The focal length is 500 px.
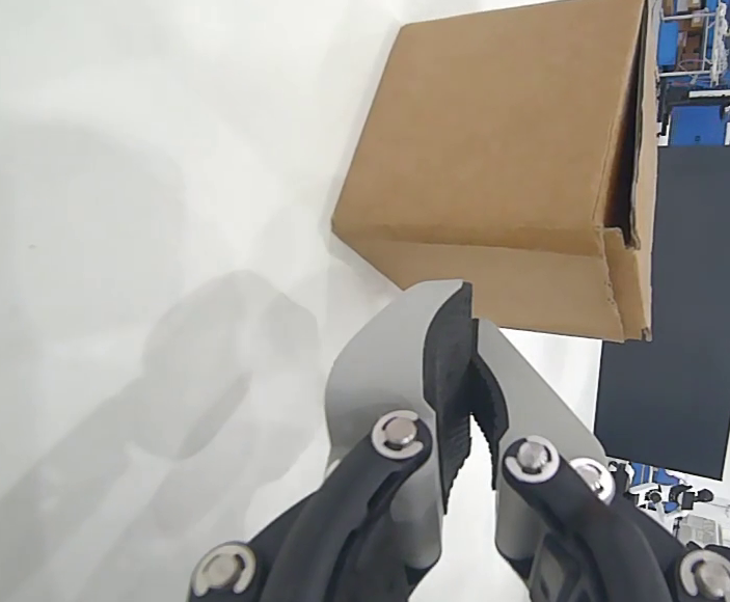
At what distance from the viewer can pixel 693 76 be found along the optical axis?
18.312 feet

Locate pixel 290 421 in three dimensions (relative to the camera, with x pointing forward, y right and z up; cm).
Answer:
(15.6, -2.3, -3.7)

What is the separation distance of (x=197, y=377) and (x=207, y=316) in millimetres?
15

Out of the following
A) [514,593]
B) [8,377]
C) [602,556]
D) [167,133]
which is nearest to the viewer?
[602,556]

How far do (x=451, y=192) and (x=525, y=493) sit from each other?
0.278 feet

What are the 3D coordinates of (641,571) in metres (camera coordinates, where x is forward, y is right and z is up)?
(0.061, 0.038, -0.038)

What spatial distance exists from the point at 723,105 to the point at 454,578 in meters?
7.884

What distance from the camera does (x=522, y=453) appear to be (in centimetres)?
8.0

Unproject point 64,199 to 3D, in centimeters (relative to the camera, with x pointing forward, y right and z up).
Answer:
(10.3, -5.5, 1.9)

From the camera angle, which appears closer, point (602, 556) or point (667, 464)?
point (602, 556)

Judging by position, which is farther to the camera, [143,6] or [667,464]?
[667,464]

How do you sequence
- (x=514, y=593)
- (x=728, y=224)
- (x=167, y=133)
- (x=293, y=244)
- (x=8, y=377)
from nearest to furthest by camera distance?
(x=8, y=377) < (x=167, y=133) < (x=293, y=244) < (x=514, y=593) < (x=728, y=224)

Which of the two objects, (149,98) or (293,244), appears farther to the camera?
(293,244)

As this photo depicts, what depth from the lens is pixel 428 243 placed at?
0.446 ft

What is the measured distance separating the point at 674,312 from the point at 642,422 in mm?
266

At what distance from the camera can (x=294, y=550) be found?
70 mm

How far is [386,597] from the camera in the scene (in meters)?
0.079

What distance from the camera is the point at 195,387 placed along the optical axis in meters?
0.129

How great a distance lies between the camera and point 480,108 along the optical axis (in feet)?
0.470

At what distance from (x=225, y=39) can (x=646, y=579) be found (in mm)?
140

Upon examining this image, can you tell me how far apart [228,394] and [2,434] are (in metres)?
0.049

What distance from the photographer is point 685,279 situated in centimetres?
96.5

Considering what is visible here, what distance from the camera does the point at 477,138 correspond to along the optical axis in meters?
0.138
